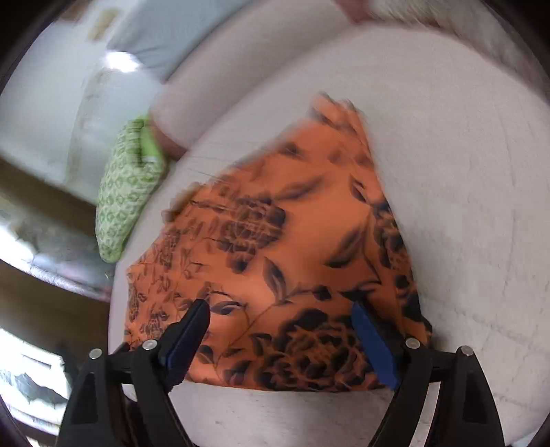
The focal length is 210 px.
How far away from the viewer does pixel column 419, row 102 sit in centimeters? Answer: Approx. 12.8 cm.
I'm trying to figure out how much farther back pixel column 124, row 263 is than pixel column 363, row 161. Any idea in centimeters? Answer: Approx. 47.1 cm.
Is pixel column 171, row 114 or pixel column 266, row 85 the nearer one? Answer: Pixel column 266, row 85.
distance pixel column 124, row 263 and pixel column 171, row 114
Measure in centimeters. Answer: Approx. 52.3 cm.
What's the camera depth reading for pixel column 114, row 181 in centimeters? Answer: Approx. 53.1 cm.
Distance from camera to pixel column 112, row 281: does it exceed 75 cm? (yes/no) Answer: Yes.
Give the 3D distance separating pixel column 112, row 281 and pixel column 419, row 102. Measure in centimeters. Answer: Approx. 153.0 cm.
